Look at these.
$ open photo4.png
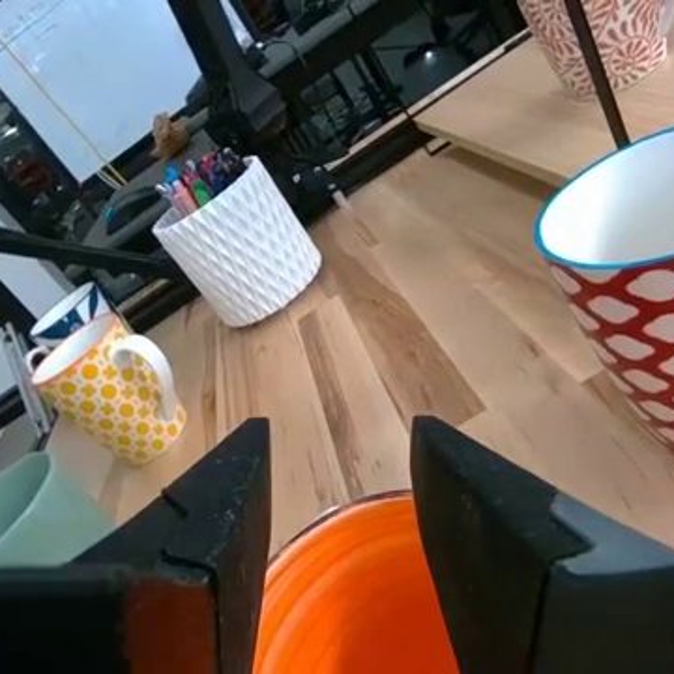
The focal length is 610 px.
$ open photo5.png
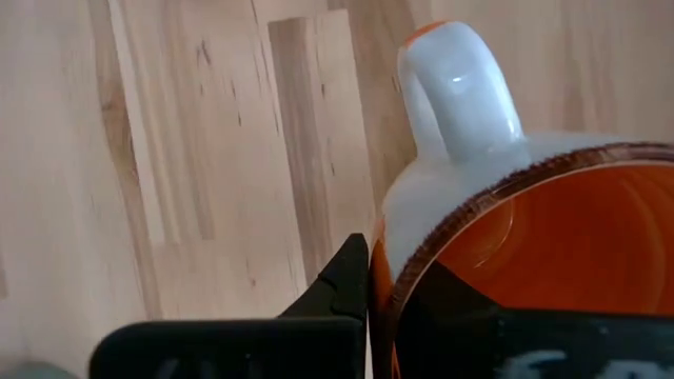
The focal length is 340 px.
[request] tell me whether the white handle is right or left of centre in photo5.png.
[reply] right
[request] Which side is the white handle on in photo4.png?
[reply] left
